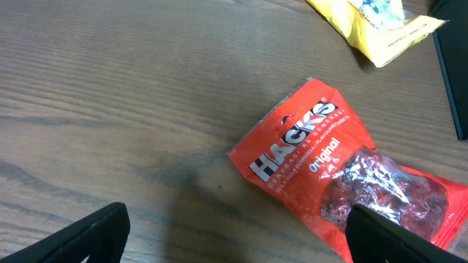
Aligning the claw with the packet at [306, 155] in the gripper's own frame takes 5.3 cm right and 2.3 cm down.
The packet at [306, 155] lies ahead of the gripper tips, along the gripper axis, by 8.2 cm.
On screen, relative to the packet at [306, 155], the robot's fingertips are lower.
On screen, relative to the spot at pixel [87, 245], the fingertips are higher.
